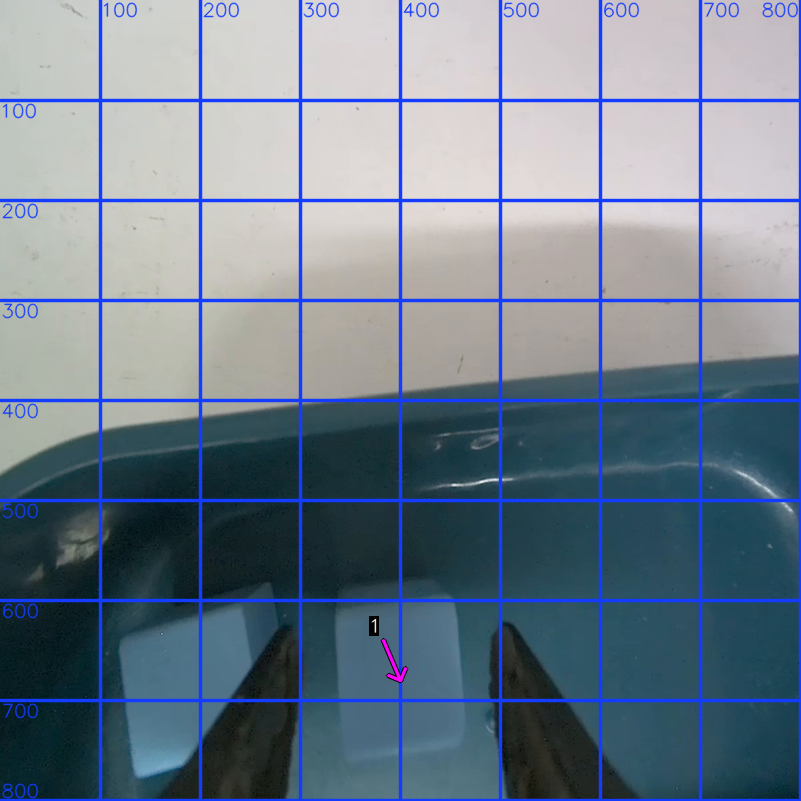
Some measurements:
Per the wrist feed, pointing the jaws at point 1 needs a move down.
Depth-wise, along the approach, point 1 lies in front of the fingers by 0.5 cm.
